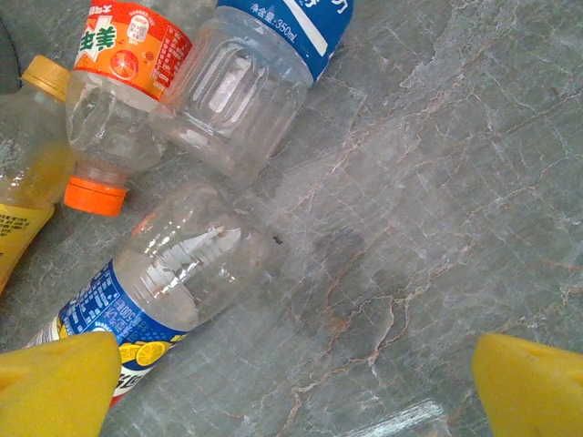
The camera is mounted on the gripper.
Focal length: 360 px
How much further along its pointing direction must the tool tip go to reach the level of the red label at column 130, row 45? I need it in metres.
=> About 0.133 m along the axis.
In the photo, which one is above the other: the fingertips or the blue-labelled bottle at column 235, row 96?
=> In the photo, the blue-labelled bottle at column 235, row 96 is above the fingertips.
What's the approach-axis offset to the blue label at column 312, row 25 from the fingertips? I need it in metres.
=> Around 0.132 m to go.
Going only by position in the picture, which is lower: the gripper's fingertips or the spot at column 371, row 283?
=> The gripper's fingertips are lower in the picture.
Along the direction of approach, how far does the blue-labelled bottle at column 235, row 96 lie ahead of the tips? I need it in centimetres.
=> 11.4 cm in the pointing direction.
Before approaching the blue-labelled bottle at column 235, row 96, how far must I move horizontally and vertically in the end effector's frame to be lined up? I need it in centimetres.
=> The sideways and vertical offset from the gripper's axis to the blue-labelled bottle at column 235, row 96 is 3.0 cm to the left and 4.9 cm up.
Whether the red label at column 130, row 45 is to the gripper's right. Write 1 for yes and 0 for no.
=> 0
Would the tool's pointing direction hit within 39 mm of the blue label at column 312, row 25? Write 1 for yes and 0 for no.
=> 0
